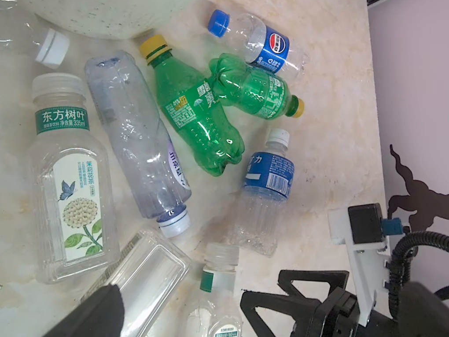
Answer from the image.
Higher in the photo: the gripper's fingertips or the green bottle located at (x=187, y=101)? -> The green bottle located at (x=187, y=101)
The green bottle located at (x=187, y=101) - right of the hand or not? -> No
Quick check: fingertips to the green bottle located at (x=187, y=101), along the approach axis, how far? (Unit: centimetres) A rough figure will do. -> 24 cm
